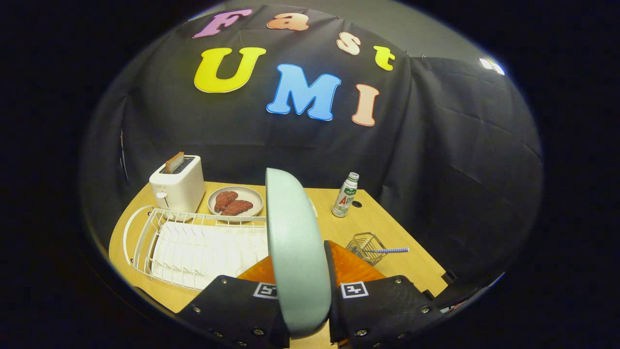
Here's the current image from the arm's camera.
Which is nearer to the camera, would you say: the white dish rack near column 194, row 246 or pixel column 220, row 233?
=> The white dish rack near column 194, row 246
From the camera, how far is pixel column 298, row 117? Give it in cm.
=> Around 69.7 cm
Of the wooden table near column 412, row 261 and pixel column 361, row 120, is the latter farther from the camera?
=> Yes
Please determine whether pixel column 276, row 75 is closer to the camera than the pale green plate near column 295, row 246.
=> No
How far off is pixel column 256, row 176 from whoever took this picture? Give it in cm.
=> Around 75.8 cm
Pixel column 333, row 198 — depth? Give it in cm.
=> Around 74.4 cm
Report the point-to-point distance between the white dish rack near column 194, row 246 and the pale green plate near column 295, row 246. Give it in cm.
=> Around 41.3 cm
